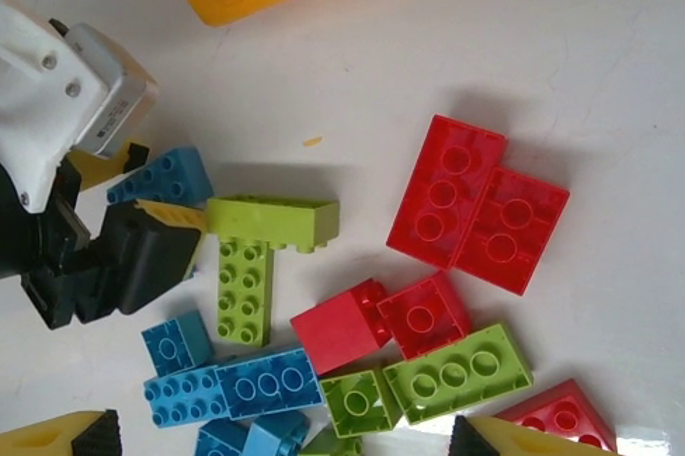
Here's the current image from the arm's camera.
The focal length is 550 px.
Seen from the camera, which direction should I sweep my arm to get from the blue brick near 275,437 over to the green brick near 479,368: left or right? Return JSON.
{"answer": "right"}
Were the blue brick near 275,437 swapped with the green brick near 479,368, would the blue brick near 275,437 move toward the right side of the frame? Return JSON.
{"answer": "yes"}
